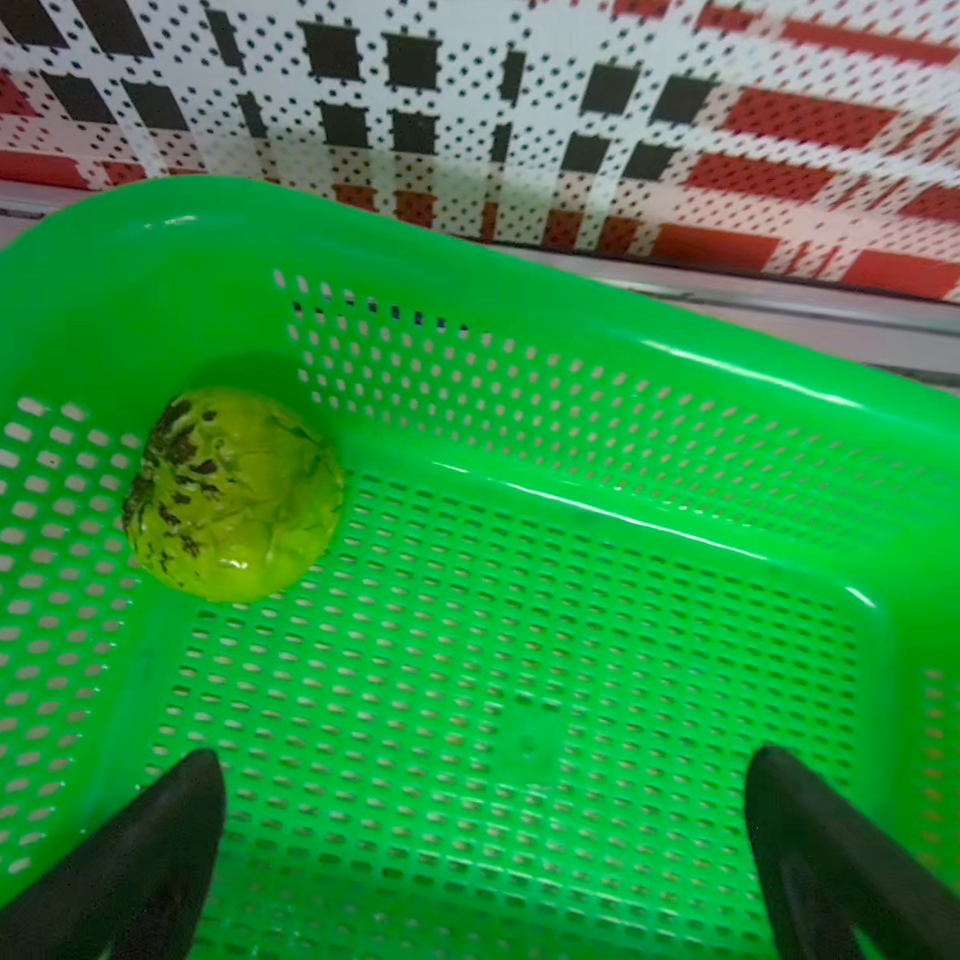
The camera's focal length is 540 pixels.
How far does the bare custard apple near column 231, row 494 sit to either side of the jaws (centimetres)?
7.6 cm left
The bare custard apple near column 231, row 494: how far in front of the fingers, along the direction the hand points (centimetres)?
approx. 8.1 cm
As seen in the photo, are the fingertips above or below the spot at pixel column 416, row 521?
below
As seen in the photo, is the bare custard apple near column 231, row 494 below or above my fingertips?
above
